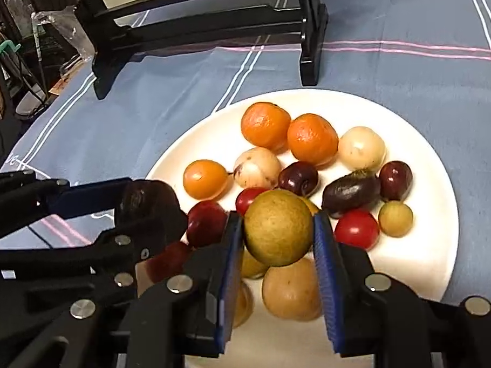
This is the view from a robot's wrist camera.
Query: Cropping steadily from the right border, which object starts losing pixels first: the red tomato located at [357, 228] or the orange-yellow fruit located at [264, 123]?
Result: the red tomato
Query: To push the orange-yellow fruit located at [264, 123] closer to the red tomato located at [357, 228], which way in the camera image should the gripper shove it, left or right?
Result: right
